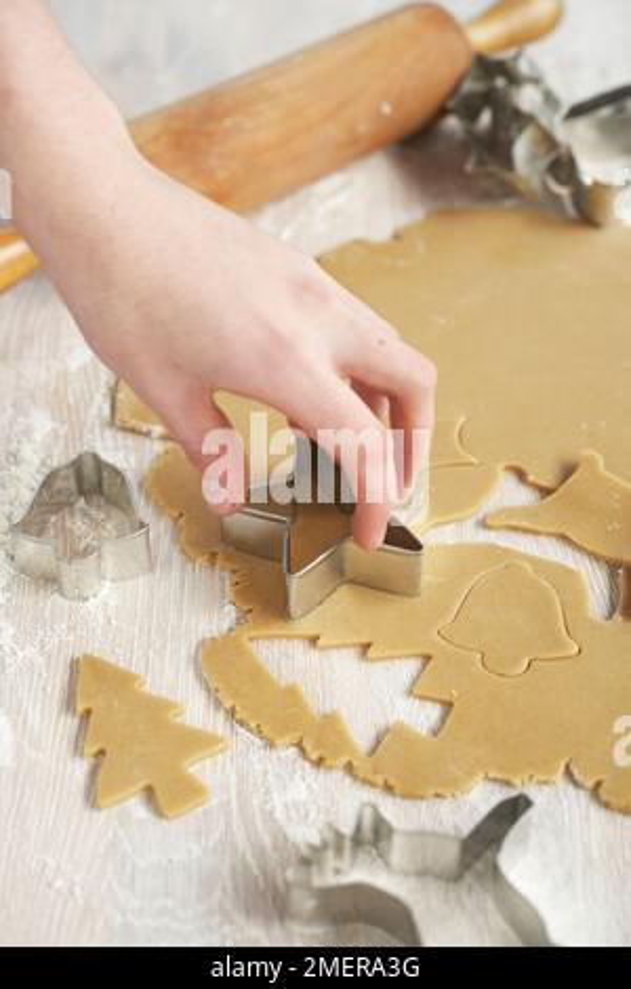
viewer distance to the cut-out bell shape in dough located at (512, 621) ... 0.834 m
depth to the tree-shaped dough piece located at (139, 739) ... 0.795 m
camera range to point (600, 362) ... 0.955 m
